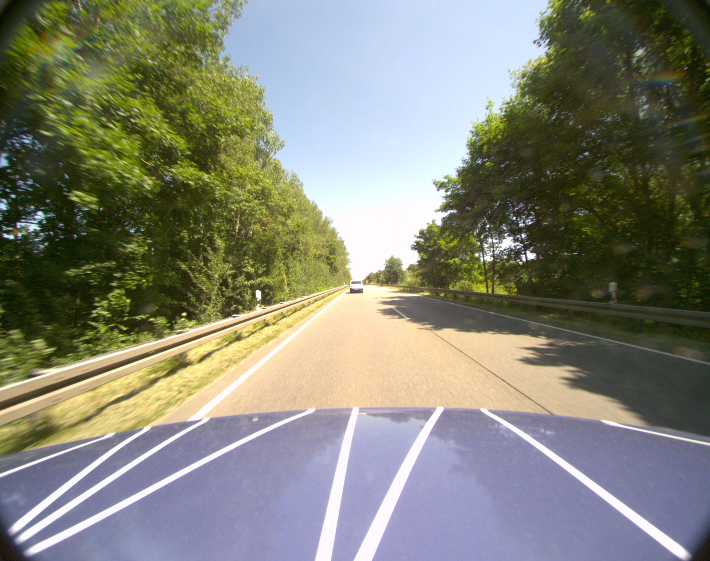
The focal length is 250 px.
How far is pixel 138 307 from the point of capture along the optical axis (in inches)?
346

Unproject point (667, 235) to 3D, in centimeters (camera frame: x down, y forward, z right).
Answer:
(-164, 860, 1073)

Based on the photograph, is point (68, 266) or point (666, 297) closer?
point (68, 266)

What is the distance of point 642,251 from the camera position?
26.0ft

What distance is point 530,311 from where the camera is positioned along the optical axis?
10223mm

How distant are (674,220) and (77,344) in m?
18.0

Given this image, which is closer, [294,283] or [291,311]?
[291,311]

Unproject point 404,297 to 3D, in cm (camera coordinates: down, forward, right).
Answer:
(130, 2304, 446)

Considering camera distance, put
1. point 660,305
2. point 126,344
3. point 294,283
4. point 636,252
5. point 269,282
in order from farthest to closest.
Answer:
point 294,283, point 269,282, point 636,252, point 660,305, point 126,344

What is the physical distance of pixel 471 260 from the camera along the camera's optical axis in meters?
22.8

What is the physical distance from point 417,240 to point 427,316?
22.8 m

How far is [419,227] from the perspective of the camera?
109 feet

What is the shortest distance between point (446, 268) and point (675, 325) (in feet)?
76.6

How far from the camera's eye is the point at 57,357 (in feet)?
15.5

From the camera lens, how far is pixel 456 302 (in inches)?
659

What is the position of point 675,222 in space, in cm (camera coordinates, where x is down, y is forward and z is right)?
(-208, 847, 1083)

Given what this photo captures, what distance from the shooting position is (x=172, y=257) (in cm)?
1205

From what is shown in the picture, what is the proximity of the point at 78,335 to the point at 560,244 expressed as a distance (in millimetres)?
17087

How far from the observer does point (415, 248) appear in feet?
108

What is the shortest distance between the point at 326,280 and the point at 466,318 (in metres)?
33.6

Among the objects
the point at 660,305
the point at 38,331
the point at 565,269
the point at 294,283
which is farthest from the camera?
the point at 294,283

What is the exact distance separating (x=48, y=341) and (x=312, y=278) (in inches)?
880

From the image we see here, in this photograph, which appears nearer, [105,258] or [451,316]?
[105,258]
